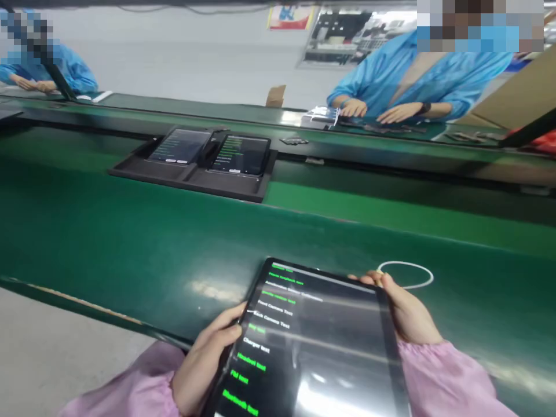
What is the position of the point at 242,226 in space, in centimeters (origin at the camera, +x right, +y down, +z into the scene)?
(-7.6, 5.2, 39.2)

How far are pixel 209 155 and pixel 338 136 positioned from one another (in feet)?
1.897

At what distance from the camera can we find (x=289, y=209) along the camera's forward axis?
449 millimetres

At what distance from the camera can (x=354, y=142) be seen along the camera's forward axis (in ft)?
2.690

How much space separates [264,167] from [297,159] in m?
0.170

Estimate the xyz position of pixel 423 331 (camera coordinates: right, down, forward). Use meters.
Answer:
(0.158, 0.190, 0.279)

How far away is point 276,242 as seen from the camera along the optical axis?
387 millimetres

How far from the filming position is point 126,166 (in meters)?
0.406

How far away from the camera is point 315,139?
0.816m

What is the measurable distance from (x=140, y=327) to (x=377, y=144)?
3.240 feet

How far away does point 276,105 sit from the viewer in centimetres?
134.5

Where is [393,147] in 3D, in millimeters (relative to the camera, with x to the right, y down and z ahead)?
(385, -290, 829)

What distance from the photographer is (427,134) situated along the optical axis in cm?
103.3

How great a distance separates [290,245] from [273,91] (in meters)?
1.437

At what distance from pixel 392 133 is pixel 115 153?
1.089 metres

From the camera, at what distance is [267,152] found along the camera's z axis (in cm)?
60.0

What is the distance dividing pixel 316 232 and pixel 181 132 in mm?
612

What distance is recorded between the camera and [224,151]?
0.551 m
